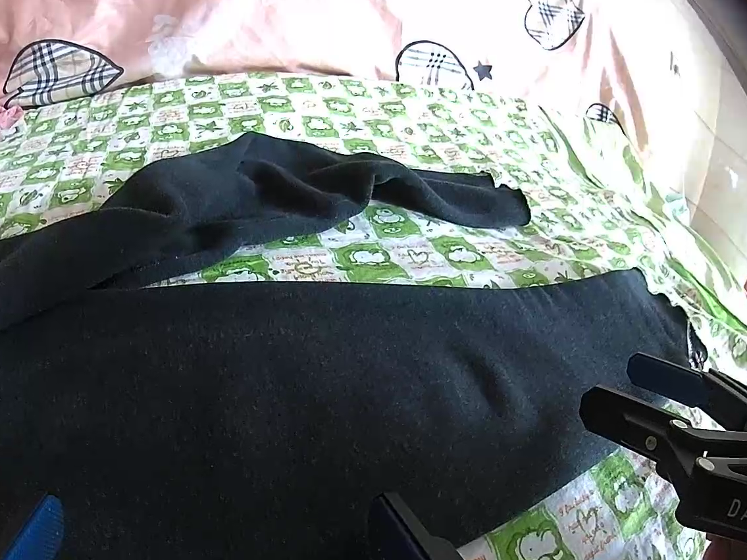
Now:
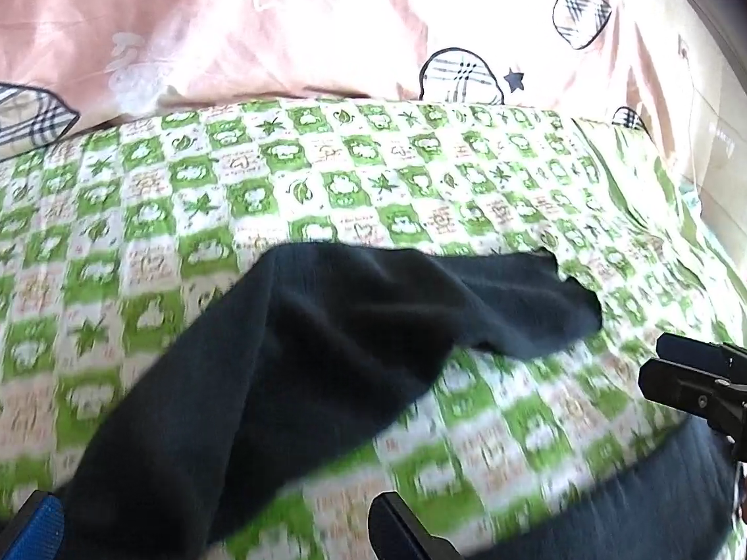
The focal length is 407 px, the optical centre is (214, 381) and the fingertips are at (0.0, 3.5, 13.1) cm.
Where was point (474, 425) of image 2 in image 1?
[401, 239]
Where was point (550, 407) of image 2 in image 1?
[474, 245]
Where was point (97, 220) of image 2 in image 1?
[130, 132]
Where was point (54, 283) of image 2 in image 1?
[95, 162]
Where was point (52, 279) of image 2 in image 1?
[94, 160]
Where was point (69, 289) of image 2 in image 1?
[107, 164]
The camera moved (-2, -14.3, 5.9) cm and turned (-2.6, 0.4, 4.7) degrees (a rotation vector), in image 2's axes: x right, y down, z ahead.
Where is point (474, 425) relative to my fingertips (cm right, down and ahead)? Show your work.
Match in image 1: (401, 239)
Lens distortion: too large to triangulate
Depth by eye ≈ 18.5 cm
Right of the camera ≈ 14.0 cm
Down from the camera ≈ 2.4 cm
Offset = (right, down, depth) - fingertips = (14.0, 2.4, 18.5) - (0.0, 3.5, 13.1) = (14.0, -1.1, 5.4) cm
Between the fingers? no
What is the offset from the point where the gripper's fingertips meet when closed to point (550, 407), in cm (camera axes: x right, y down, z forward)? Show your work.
Match in image 1: (474, 245)
Lens distortion: too large to triangulate
Depth by eye ≈ 18.1 cm
Right of the camera ≈ 20.1 cm
Down from the camera ≈ 1.6 cm
Offset = (right, down, depth) - fingertips = (20.1, 1.6, 18.1) - (0.0, 3.5, 13.1) = (20.1, -1.9, 5.0) cm
Between the fingers? no
